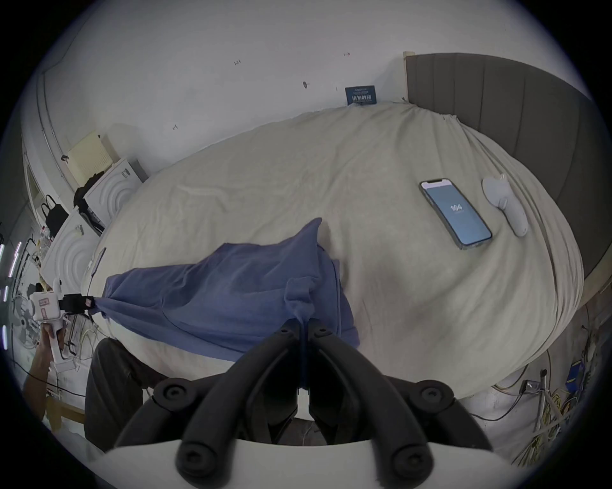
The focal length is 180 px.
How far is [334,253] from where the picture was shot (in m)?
0.23

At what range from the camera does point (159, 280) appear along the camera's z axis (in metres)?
0.26

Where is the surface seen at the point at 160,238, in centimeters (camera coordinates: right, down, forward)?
(-37.9, -1.6, 37.4)

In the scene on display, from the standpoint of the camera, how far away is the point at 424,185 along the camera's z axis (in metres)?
0.26

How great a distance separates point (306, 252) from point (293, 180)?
20.8 cm

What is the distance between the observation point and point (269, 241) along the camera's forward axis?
0.27 metres

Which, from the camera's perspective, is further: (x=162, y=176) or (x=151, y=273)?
(x=162, y=176)

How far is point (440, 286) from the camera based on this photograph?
0.17 metres

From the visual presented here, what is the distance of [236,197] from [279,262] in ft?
0.79

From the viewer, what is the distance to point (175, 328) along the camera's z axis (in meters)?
0.19

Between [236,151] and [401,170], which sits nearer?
[401,170]

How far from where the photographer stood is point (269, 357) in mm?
68

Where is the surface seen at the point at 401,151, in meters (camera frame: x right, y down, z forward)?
(0.214, -0.211, 0.336)

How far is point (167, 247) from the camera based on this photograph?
0.34 meters

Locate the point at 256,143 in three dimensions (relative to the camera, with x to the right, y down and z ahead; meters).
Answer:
(-0.189, -0.388, 0.607)

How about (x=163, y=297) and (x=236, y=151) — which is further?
(x=236, y=151)

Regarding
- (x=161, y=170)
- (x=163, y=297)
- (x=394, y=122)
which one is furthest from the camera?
(x=161, y=170)

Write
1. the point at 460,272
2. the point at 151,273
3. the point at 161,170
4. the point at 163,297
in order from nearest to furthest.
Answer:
1. the point at 460,272
2. the point at 163,297
3. the point at 151,273
4. the point at 161,170

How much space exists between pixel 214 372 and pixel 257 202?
0.30 metres

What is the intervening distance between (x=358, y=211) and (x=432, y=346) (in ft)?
0.67

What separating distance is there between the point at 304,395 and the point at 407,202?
0.29 m

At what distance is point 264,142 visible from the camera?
589 millimetres

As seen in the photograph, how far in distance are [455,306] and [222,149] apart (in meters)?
0.94
